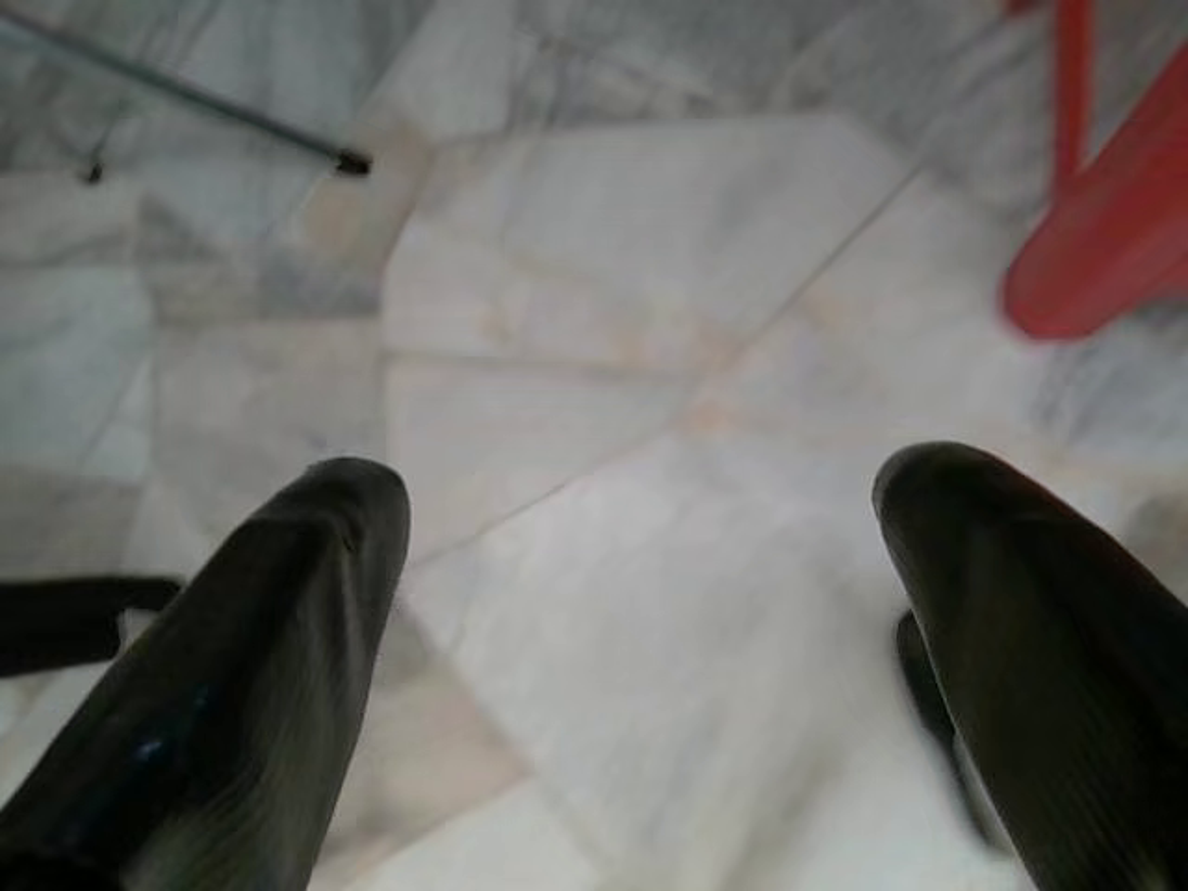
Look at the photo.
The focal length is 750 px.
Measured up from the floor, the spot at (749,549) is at zero centimetres.
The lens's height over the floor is sixty-six centimetres.
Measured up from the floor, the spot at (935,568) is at fifty-seven centimetres.
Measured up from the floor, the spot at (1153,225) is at nineteen centimetres.
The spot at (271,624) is sixty-one centimetres above the floor.
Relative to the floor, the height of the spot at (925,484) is fifty-six centimetres.
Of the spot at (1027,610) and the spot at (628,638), the spot at (628,638) is lower.
